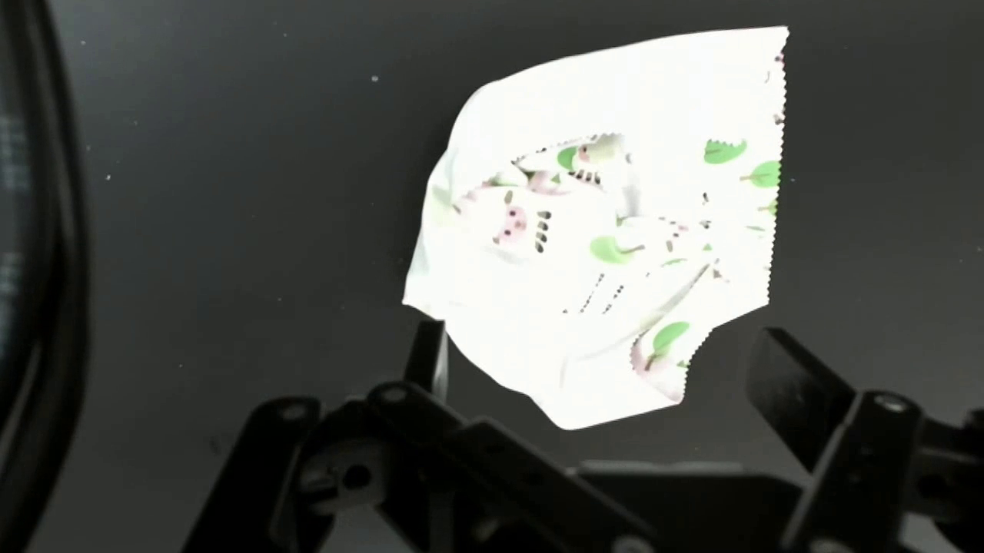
Query: width of the cloth near column 593, row 254? Use a full sentence.
Result: For the cloth near column 593, row 254, the width is 16.4 cm.
Query: Where along the depth axis is the cloth near column 593, row 254, counting from the camera? Use a full sentence.
Result: Measured from the camera, the cloth near column 593, row 254 is 26.6 cm away.
